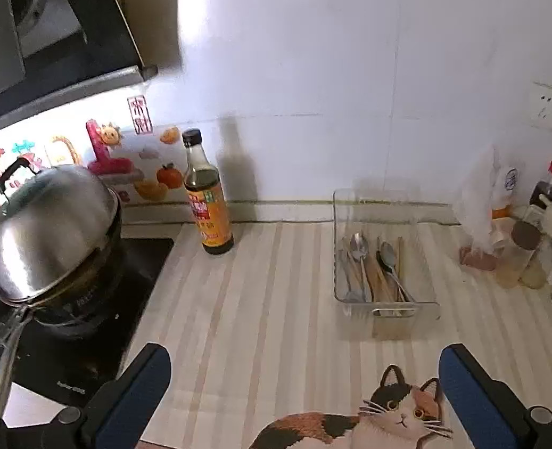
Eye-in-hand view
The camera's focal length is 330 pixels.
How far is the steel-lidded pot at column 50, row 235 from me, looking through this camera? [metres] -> Approx. 0.404 m
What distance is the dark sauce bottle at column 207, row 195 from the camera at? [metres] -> Approx. 0.531 m
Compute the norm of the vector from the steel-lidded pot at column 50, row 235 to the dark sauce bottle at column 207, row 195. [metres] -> Approx. 0.265 m
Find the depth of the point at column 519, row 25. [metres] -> Approx. 0.354 m
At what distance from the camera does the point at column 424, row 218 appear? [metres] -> Approx. 0.628 m
